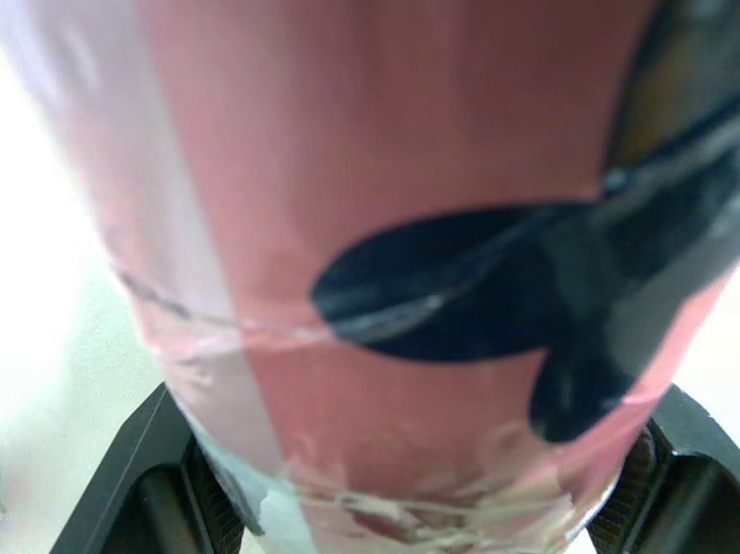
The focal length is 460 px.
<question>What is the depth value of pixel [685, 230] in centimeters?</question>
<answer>6.6 cm</answer>
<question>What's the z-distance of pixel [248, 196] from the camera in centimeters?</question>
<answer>4.7 cm</answer>
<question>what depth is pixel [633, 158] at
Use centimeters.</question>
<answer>5.1 cm</answer>
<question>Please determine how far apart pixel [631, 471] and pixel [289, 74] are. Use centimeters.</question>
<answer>6.8 cm</answer>
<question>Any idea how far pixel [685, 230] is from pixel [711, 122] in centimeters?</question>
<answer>1.6 cm</answer>
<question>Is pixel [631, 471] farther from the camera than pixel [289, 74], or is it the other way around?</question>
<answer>pixel [631, 471]</answer>
